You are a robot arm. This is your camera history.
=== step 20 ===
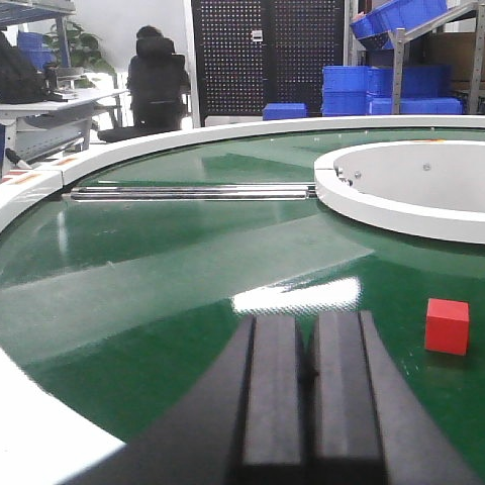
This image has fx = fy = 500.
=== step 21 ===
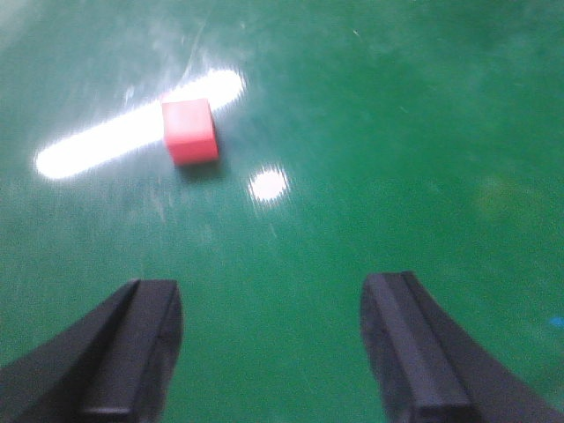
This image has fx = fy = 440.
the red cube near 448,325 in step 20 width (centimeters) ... 3.7
